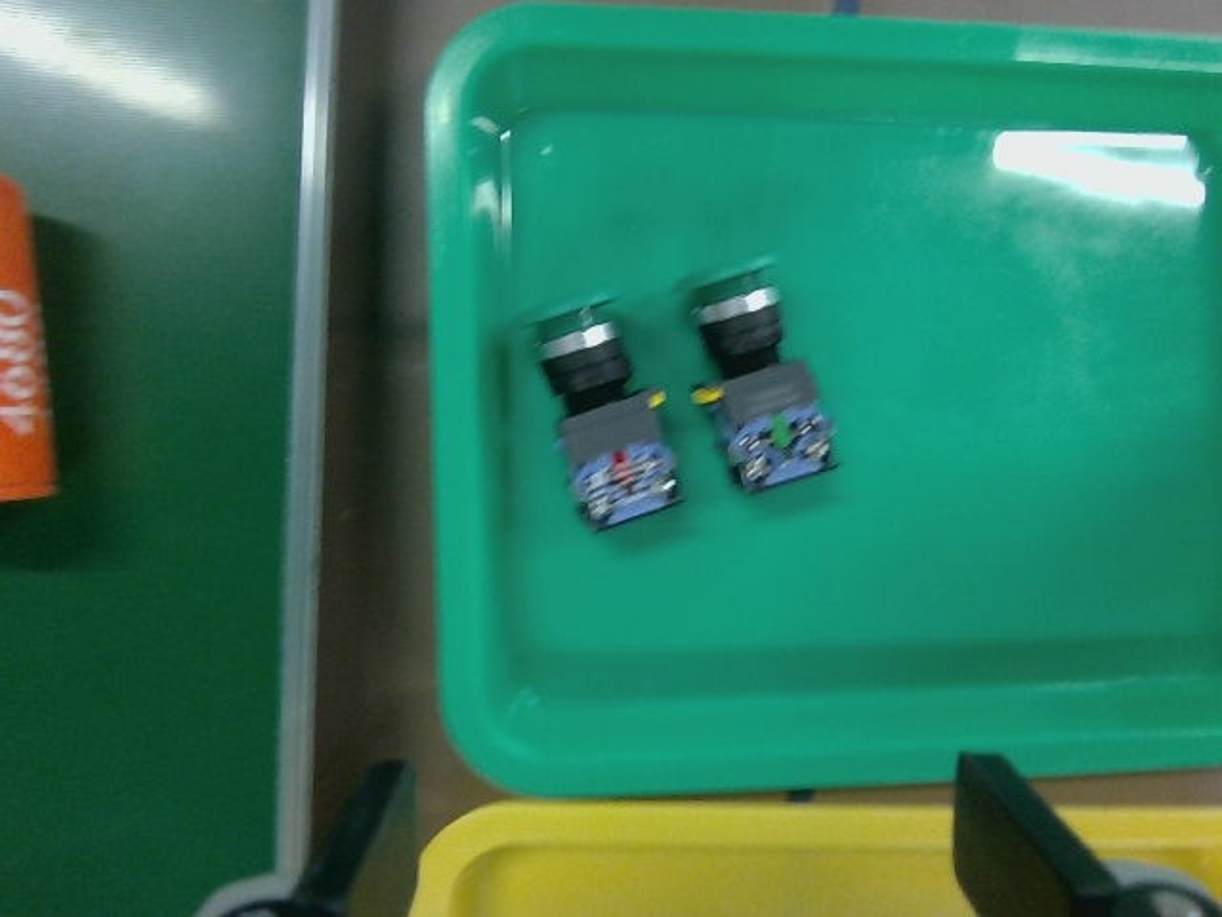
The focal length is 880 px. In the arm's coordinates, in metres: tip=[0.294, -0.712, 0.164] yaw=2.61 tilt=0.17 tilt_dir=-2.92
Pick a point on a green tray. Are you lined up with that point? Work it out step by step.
Green tray: at (982, 201)
Going straight down, the gripper lands at: (595, 630)
Gap right in the picture: about 0.147 m
Gap up in the picture: about 0.158 m
Picture right, in the arm's axes = (cos(yaw), sin(yaw)) = (cos(2.61), sin(2.61)) = (-0.862, 0.507)
Picture up, in the arm's axes = (-sin(yaw), cos(yaw)) = (-0.507, -0.862)
Move = gap right * picture right + gap up * picture up = 0.147 * (-0.862, 0.507) + 0.158 * (-0.507, -0.862) = (-0.207, -0.062) m
New position = tip + move = (0.294, -0.712) + (-0.207, -0.062) = (0.087, -0.774) m
Distance to move = sqrt((-0.207)^2 + (-0.062)^2) = 0.216 m
Lined up (within 0.02 m)? 0.216 >= 0.02, so no
